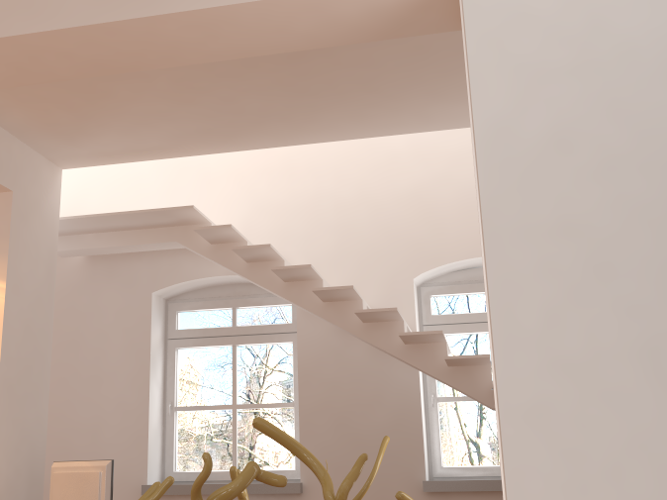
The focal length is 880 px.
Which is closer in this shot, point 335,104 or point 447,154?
point 335,104

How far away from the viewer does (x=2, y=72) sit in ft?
13.9

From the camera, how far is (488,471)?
7183 millimetres

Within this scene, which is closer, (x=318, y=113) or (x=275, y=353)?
(x=318, y=113)

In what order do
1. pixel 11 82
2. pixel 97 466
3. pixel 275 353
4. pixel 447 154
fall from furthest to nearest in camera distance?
pixel 275 353
pixel 447 154
pixel 97 466
pixel 11 82

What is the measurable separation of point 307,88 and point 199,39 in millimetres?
1585

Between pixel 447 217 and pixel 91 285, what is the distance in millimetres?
3217

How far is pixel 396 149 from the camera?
7.61 meters

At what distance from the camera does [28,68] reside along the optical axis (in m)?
4.20

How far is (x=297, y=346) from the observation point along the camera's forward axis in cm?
736

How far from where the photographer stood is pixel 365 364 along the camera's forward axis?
7.22 metres

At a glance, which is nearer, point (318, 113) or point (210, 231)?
point (318, 113)

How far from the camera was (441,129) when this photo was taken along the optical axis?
627 cm

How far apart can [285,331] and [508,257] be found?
7.03m

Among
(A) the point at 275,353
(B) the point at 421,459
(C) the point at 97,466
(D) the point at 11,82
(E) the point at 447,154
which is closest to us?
(D) the point at 11,82

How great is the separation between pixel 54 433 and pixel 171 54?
4550 mm

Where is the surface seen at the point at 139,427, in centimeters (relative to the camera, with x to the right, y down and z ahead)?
(-165, 150, 743)

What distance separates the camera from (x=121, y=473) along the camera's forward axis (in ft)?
24.1

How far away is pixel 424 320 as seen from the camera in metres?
7.56

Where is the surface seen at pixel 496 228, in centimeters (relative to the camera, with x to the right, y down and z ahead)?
(14, -2, 78)

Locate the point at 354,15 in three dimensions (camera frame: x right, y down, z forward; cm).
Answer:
(9, -104, 385)

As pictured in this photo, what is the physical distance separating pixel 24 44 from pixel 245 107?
1.99 meters

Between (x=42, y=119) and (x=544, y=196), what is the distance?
18.1 ft
